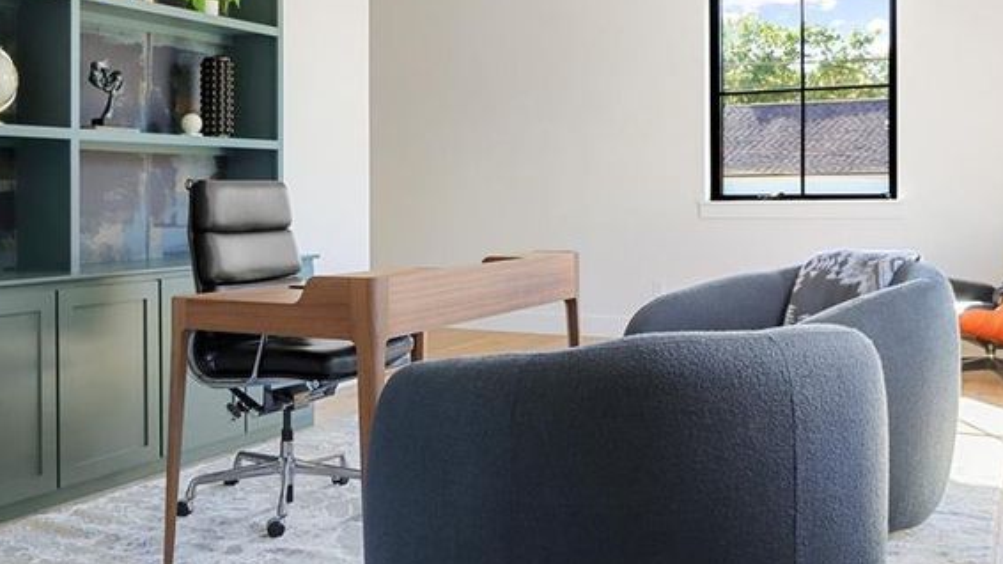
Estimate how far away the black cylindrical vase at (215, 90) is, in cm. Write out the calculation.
Edges: (217, 54), (217, 137)
True span ≈ 33.5 cm
Apparent span = 137 - 54 = 83 px
Focal length ≈ 1100 px
Distance = focal length · true span / apparent span = 1100 · 33.5 / 83 = 444.0 cm
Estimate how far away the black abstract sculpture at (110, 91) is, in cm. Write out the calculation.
Edges: (101, 60), (107, 125)
True span ≈ 23.4 cm
Apparent span = √((107 - 101)² + (125 - 60)²) = 65 px
Distance = focal length · true span / apparent span = 1100 · 23.4 / 65 = 396.0 cm
